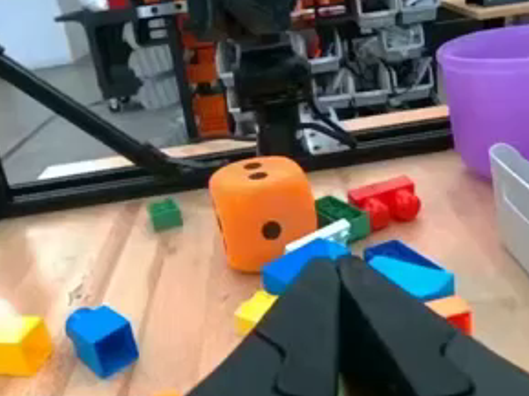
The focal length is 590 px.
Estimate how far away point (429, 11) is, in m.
2.210
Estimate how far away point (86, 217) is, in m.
0.699
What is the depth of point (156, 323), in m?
0.469
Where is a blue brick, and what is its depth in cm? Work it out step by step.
Pixel: (97, 329)
Edge pixels: (87, 308), (120, 370)
Span in the image = √((120 − 87)² + (370 − 308)²) = 70 px
Actual span ≈ 5.2 cm
Distance from the camera = focal length × actual span / span in the image = 590 × 5.2 / 70 = 43.8 cm
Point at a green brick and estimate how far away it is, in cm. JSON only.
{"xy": [334, 209], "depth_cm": 55.2}
